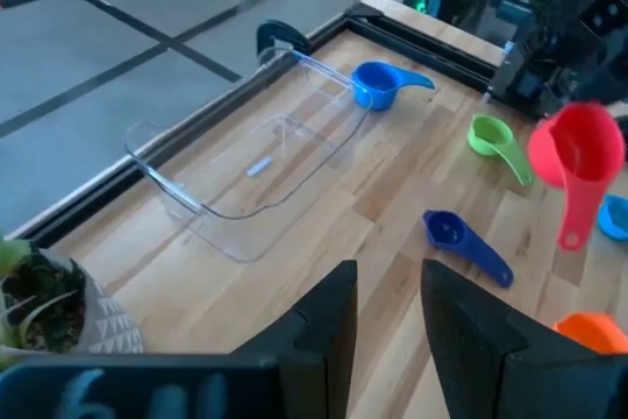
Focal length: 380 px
Input: Can you see if the red cup seen at (x=575, y=146) is left of the fingertips? Yes or no?
Output: no
Input: Which direction, left or right, aligns the end effector with the orange plastic cup seen at (x=591, y=329)? Reply in plain English.
Output: Aligning the TCP with the orange plastic cup seen at (x=591, y=329) requires a shift to the right.
Input: 0.2 m forward along the gripper axis — would that still leave it short of the red cup seen at (x=575, y=146)? Yes or no?
Output: yes
Input: In the tool frame, where vertically is the orange plastic cup seen at (x=591, y=329) compared with the gripper's line of pointing (m)? Reply in plain English.
Output: In the eye-in-hand camera, the up/down gap between the gripper's aim and the orange plastic cup seen at (x=591, y=329) is 0.203 m down.
Input: How much more must the gripper move forward for its fingers to be level with the orange plastic cup seen at (x=591, y=329) (m)? Reply in plain English.
Output: The remaining forward travel before the fingers are even with the orange plastic cup seen at (x=591, y=329) is 0.243 m.
